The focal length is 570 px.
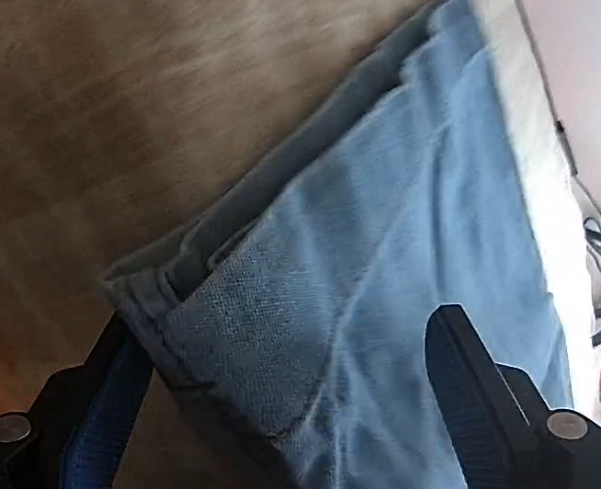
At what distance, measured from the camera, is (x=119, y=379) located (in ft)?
0.321

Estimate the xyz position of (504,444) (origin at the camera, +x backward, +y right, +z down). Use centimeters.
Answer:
(-7.8, 3.1, 3.1)

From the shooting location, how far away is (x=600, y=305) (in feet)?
2.447

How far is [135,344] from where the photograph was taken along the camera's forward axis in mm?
103

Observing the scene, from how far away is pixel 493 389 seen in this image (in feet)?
0.295

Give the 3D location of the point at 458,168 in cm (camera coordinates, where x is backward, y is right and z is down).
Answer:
(-21.0, 6.1, -2.8)

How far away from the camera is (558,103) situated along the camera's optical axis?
648 millimetres

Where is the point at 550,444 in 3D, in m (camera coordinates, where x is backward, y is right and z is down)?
(-0.074, 0.036, 0.030)

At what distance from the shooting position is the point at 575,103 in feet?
2.085

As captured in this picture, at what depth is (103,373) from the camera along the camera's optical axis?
0.093m

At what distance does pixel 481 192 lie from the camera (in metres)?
0.235

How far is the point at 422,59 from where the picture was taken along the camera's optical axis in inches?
7.56

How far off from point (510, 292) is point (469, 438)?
177mm
